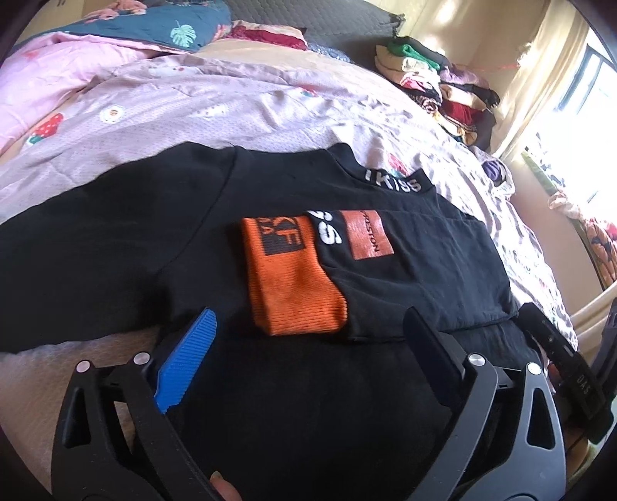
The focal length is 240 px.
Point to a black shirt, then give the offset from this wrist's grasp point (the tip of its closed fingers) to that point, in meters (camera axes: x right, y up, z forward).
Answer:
[154, 239], offset (-0.096, 0.039, -0.003)

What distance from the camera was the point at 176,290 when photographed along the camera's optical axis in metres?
0.106

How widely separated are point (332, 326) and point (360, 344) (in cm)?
2.7

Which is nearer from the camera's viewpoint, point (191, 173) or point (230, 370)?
point (230, 370)

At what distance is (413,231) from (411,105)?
1012mm

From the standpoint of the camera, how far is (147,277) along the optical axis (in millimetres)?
104

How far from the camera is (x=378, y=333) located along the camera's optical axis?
0.473 ft

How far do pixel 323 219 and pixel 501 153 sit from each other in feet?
6.477

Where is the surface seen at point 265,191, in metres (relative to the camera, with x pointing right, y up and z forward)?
(-0.034, 0.044, 0.188)

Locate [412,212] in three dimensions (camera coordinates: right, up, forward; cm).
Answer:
(11.6, 3.7, 24.3)

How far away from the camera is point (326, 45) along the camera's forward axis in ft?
4.271

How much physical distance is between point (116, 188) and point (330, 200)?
183 mm

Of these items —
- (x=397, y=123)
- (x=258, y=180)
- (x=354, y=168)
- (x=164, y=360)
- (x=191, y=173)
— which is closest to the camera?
(x=164, y=360)

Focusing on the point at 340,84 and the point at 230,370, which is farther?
the point at 340,84

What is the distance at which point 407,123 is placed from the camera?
0.532 meters

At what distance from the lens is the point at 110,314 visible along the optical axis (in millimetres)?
93

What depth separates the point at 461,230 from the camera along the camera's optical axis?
26.7 centimetres

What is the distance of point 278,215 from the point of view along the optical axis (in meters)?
0.178
